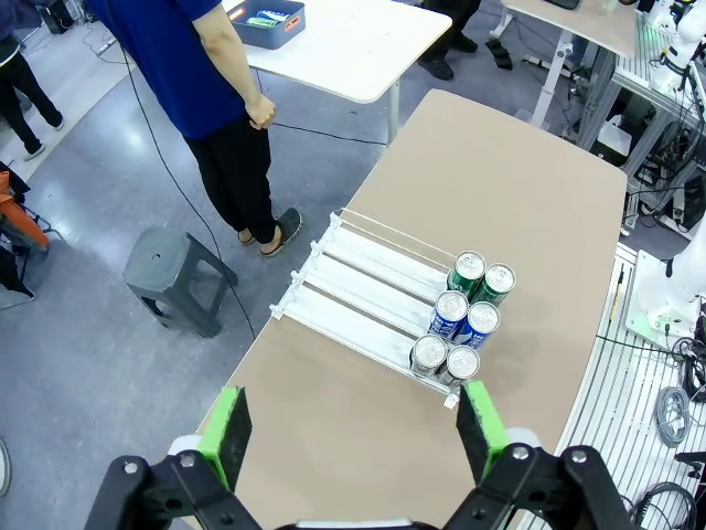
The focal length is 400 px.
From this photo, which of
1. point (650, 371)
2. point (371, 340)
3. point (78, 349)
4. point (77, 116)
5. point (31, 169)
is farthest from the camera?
point (77, 116)

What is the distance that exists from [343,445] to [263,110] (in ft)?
3.031

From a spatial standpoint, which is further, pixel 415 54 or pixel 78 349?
pixel 78 349

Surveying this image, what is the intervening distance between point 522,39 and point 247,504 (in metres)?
3.370

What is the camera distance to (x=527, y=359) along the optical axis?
0.689m

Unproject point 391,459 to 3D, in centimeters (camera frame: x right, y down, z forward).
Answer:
(6.3, 33.2, 62.9)

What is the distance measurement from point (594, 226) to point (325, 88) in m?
0.802

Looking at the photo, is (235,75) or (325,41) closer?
(235,75)

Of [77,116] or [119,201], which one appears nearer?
[119,201]

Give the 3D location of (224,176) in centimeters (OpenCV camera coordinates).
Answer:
(-46.0, -32.3, 132.9)

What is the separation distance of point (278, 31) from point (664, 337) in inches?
56.54

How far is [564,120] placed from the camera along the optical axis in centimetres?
218.0

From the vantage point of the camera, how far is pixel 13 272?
1535 millimetres

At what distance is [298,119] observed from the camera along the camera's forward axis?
87.07 inches

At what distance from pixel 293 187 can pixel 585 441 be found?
1714mm

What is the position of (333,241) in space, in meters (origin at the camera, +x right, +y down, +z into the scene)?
(-0.043, -0.054, 0.812)

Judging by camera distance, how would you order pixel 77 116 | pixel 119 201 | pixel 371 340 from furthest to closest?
pixel 77 116 → pixel 119 201 → pixel 371 340

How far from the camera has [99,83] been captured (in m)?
2.646

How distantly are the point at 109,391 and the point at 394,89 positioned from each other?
1.779 meters

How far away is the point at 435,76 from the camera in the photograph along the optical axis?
7.698 feet

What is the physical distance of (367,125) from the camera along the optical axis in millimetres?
2163

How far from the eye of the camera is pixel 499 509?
3.02 inches

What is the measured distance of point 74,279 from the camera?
1.813m
